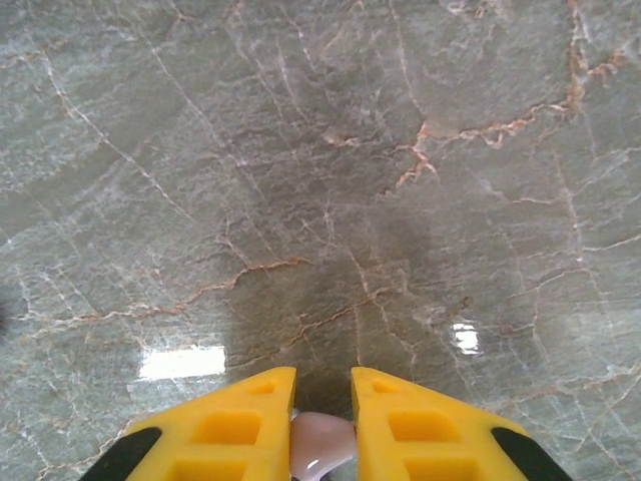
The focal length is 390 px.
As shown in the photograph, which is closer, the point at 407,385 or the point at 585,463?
the point at 407,385

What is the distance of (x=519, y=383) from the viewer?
0.305ft

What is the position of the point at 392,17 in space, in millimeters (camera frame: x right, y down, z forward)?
(12, -40, 71)

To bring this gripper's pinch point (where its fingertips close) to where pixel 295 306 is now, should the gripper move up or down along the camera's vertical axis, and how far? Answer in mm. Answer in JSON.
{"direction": "up", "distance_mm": 20}

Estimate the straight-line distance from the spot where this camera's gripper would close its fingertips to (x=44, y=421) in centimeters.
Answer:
7.2

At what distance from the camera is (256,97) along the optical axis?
75 mm

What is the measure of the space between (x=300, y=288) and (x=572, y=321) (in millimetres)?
62

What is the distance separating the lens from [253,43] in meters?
0.073

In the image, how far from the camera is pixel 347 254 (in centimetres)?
8.4

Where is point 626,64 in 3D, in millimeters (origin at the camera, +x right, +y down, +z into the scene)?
(57, -32, 73)

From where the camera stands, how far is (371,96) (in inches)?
2.96

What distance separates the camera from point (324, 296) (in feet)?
0.286

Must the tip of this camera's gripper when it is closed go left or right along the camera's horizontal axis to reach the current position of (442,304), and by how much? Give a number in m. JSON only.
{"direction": "right", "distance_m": 0.026}

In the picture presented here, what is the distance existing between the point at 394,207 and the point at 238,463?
53 millimetres

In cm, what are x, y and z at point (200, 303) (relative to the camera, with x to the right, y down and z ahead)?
(-2.8, 1.5, 8.8)

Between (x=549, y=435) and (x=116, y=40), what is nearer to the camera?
(x=116, y=40)

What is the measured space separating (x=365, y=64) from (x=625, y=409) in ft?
0.333

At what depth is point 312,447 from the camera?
88 mm

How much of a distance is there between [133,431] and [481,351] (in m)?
0.073

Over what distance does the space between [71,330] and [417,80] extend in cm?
9.4

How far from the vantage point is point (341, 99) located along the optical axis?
7.5cm

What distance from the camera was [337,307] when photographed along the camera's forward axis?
8.8 cm

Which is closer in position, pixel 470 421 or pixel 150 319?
pixel 470 421

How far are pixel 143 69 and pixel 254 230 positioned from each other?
38 mm

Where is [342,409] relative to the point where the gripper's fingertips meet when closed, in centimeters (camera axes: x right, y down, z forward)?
(0.4, 0.7, 0.2)
